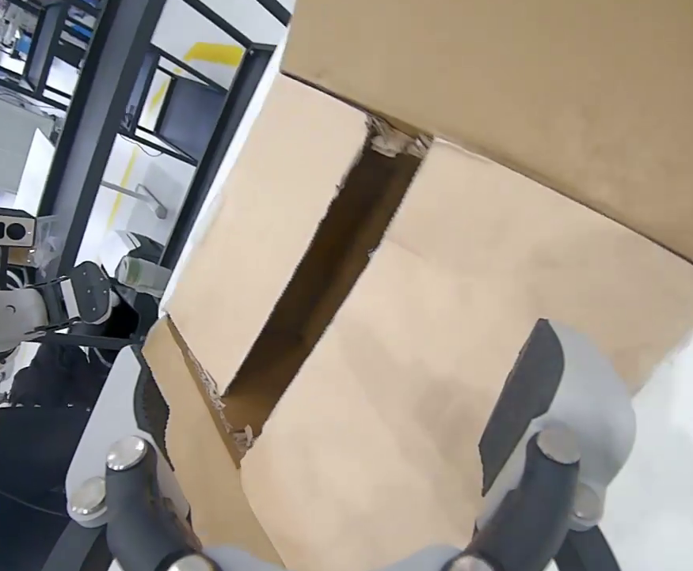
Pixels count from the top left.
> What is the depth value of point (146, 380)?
Around 3.7 in.
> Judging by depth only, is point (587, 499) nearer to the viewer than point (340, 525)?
Yes.
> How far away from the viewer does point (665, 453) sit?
Around 9.1 in.
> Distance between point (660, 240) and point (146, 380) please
Around 6.7 in.
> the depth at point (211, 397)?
Around 11.6 in.
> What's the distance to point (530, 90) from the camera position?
Around 6.3 in.
